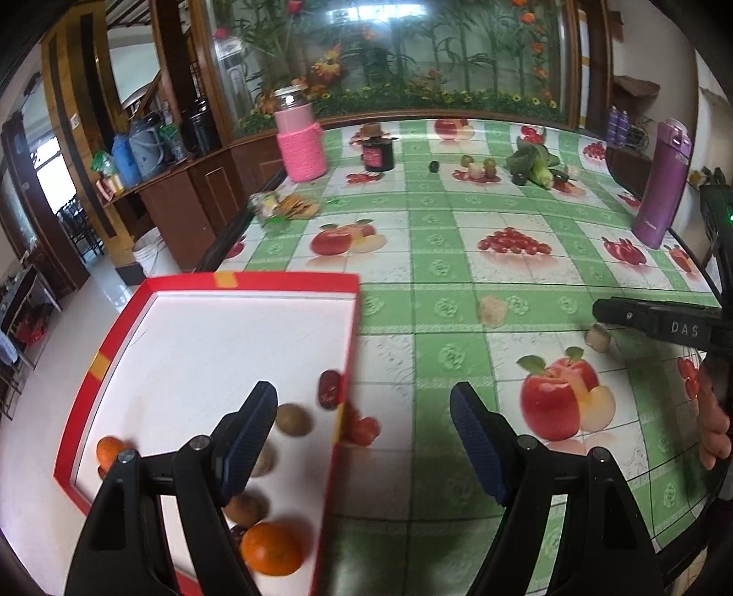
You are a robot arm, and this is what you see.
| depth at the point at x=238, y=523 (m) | 0.117 |
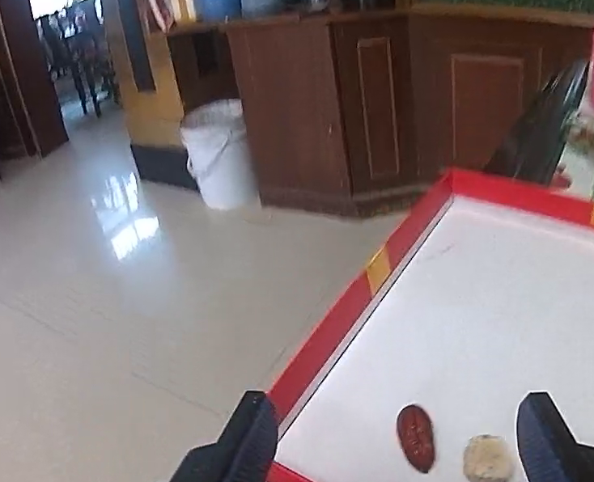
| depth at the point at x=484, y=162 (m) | 1.548 |
